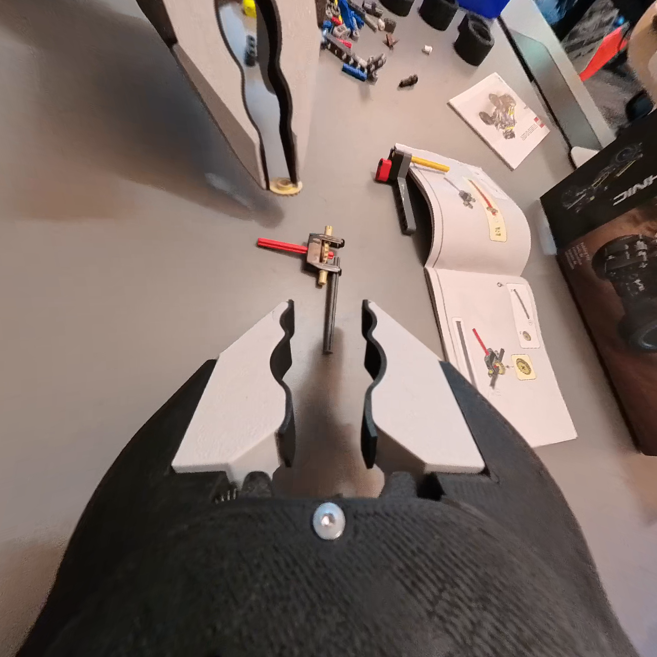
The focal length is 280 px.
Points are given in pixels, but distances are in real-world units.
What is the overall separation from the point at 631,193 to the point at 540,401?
190 millimetres

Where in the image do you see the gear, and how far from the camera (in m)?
(284, 185), 0.162 m

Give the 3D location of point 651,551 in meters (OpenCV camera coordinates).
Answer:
(0.229, 0.158, 0.197)

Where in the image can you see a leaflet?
(499, 119)

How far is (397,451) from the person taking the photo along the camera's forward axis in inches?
2.64

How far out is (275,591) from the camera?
0.137 feet

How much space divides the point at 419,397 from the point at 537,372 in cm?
19.4

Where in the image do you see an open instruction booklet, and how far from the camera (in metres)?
(481, 283), 0.223 metres

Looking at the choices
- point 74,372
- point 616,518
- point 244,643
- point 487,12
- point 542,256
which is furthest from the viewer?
point 487,12

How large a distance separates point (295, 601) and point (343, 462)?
111 millimetres

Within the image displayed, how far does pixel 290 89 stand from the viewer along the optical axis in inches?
5.34

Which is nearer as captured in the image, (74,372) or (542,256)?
(74,372)

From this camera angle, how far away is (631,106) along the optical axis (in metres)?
1.69

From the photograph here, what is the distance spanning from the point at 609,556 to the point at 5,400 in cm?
34.5

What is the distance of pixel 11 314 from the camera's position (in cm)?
12.0

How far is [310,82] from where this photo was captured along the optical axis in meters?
0.14

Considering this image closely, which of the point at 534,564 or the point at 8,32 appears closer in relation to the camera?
the point at 534,564

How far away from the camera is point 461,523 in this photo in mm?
49

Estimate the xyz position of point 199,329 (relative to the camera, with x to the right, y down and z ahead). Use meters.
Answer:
(-0.067, 0.000, 0.144)

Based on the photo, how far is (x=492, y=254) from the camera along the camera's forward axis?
22.7 cm
